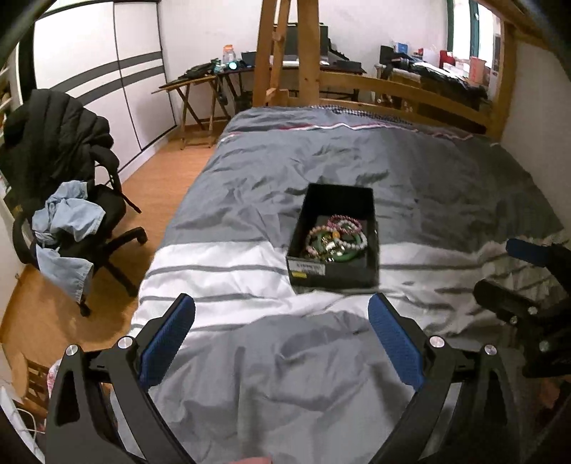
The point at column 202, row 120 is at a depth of 2156 millimetres.
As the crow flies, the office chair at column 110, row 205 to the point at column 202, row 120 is 1902 millimetres.
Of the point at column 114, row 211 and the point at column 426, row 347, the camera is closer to the point at column 426, row 347.
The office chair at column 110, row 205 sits 704 millimetres from the camera.
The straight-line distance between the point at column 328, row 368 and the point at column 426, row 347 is 104 millimetres.
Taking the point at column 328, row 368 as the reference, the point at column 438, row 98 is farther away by 566 millimetres.
